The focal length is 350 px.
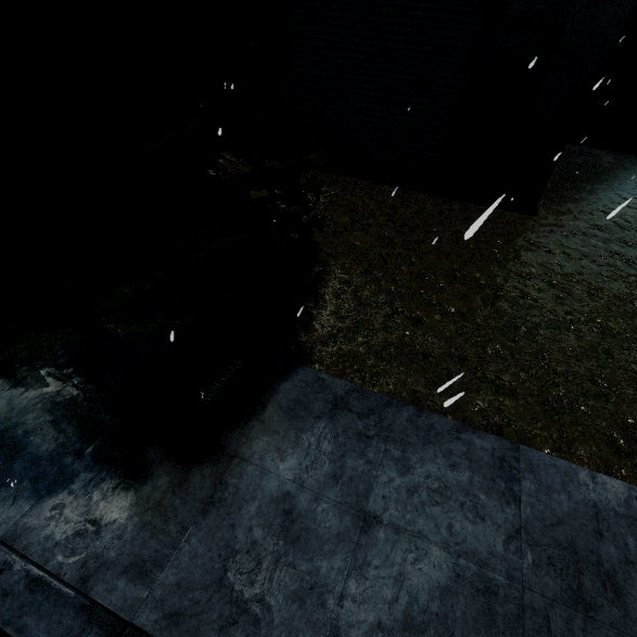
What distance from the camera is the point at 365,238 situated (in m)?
6.71

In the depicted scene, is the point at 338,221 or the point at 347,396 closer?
the point at 347,396

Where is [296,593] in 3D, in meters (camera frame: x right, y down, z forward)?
(-0.15, 1.97, 2.51)

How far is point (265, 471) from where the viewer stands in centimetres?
315

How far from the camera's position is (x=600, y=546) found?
2797 mm

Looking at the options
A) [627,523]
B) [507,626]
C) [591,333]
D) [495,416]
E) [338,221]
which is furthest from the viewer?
[338,221]

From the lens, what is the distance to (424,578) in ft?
8.52

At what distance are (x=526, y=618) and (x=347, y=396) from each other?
2188 mm

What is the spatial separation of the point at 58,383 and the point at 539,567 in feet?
15.6

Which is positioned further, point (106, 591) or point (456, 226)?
point (456, 226)

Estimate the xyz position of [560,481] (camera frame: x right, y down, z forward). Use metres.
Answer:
(2.26, 1.52, 3.18)

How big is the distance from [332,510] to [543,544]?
174cm

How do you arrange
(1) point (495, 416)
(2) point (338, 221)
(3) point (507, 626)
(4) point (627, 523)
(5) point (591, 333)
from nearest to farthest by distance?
(3) point (507, 626)
(4) point (627, 523)
(1) point (495, 416)
(5) point (591, 333)
(2) point (338, 221)

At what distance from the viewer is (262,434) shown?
3411 mm

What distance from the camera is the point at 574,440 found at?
12.0 ft

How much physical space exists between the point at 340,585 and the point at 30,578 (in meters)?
2.17

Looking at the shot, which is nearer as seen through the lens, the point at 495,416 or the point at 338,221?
the point at 495,416

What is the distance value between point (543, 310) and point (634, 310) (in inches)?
61.9

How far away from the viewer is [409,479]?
315 centimetres

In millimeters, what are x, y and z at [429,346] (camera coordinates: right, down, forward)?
(1489, 377, 4607)

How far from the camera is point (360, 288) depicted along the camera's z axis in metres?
5.50

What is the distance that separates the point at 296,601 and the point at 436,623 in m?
0.99

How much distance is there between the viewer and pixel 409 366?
14.2 feet
